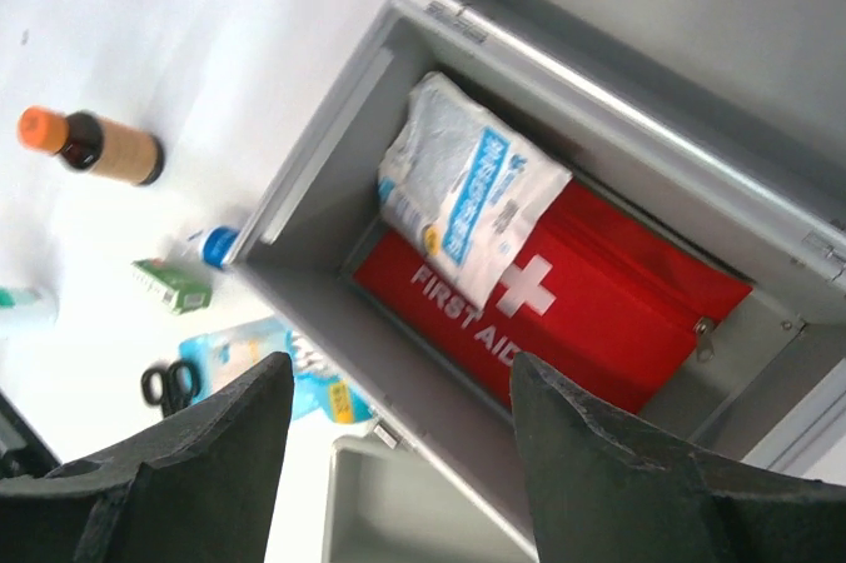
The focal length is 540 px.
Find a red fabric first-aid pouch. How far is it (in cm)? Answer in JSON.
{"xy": [603, 303], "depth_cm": 28.6}
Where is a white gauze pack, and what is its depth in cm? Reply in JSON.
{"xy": [471, 184], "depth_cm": 28.7}
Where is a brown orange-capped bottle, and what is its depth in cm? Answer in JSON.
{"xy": [103, 147], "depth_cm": 39.6}
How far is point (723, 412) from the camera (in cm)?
29.5
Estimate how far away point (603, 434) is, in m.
0.09
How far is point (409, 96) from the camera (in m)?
0.31
